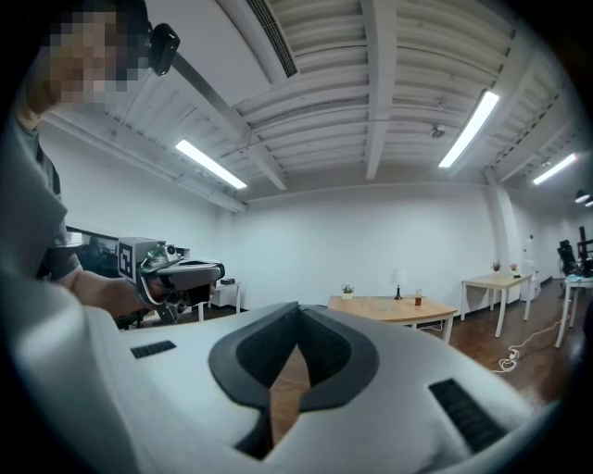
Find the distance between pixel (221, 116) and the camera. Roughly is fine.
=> 108 cm
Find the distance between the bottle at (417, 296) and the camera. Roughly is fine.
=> 104 cm
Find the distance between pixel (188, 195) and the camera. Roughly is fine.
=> 245 cm
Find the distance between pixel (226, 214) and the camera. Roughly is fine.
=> 310 cm
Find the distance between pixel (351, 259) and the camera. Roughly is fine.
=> 223 cm
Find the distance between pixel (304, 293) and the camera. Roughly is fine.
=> 240 cm
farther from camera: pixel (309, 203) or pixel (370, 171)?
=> pixel (309, 203)
